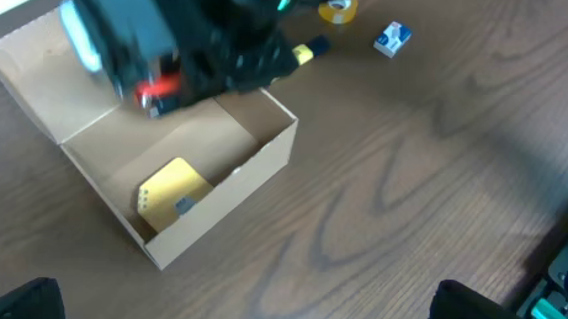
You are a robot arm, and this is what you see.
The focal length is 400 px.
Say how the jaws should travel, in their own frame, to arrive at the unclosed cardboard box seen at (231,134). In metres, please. It's 0.016 m to the left, 0.122 m down and 0.395 m forward.
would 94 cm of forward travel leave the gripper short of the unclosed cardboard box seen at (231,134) no
